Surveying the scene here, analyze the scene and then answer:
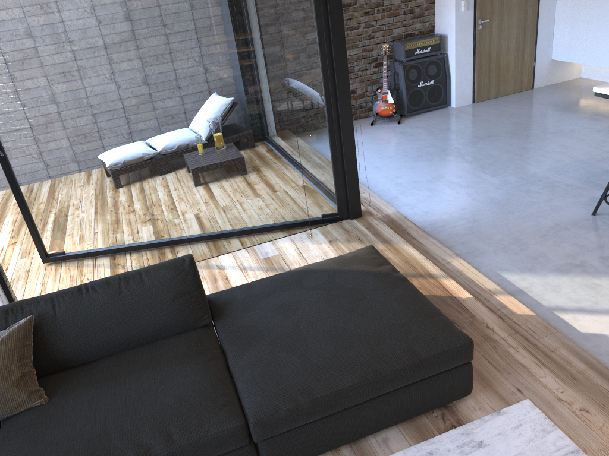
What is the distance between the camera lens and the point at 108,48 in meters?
3.53

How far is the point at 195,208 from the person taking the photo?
4.10 metres

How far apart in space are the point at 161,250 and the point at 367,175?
7.54 feet

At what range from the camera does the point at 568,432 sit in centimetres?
218

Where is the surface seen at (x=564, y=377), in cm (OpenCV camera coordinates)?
(120, 66, 244)

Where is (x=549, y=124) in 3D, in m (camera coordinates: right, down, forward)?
(2.81, -1.28, 6.04)

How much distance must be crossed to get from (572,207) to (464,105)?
10.7 ft

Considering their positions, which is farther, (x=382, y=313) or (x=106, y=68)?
(x=106, y=68)

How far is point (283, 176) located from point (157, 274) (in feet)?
5.74

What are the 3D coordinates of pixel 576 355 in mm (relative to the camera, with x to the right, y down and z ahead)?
(1386, 612, 2686)

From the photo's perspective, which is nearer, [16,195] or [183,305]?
[183,305]

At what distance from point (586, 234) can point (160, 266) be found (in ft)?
10.1

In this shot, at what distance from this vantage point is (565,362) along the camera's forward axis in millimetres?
2657

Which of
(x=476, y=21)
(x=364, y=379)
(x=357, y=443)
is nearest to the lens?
(x=364, y=379)

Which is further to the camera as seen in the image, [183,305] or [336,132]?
[336,132]

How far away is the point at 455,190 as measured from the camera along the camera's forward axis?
485cm

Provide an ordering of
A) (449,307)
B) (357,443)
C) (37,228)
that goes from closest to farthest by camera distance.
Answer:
(357,443), (449,307), (37,228)

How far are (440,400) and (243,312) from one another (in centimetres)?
101

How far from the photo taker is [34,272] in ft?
13.6

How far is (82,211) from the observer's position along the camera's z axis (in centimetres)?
406

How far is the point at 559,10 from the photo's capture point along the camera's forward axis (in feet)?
22.9

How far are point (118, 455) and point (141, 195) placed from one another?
7.99ft

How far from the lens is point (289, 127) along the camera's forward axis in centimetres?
383
